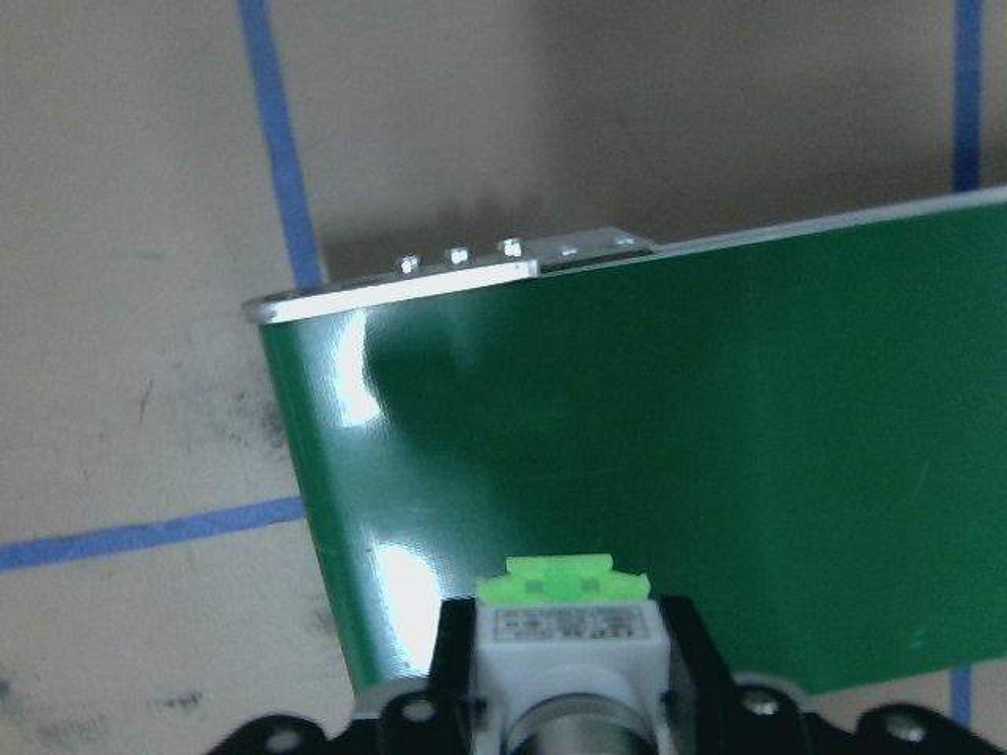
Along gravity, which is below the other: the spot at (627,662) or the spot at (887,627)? The spot at (887,627)
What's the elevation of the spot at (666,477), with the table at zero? 74 mm
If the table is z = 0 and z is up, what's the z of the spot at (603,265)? 75 mm
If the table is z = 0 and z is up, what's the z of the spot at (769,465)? 74 mm
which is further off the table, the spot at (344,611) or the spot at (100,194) The spot at (344,611)
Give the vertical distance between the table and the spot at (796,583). 75 mm
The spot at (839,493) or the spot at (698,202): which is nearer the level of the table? The spot at (698,202)
